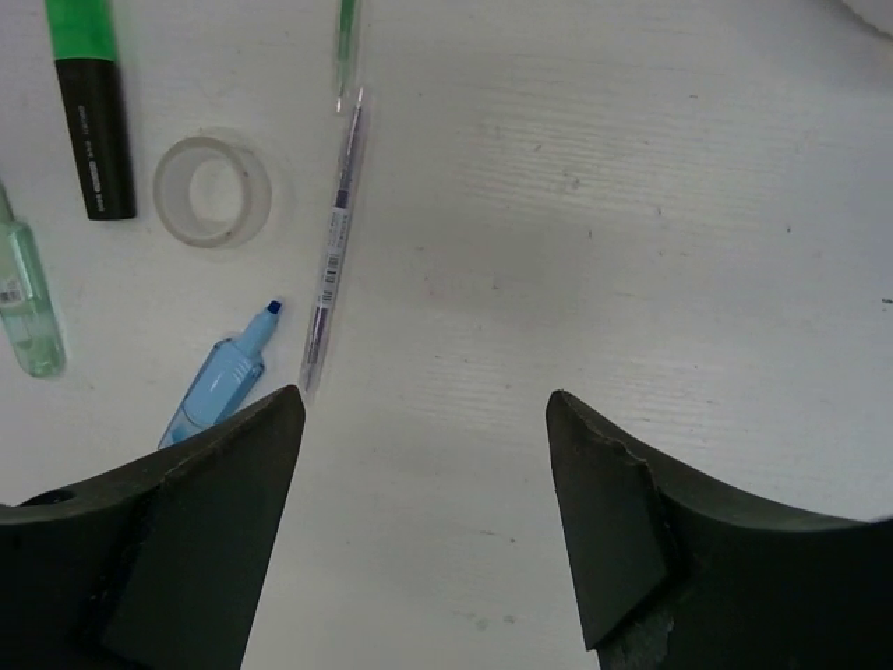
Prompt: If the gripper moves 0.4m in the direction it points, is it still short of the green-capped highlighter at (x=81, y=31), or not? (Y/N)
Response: N

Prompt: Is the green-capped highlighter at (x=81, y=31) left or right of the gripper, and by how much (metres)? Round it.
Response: 0.16m to the left

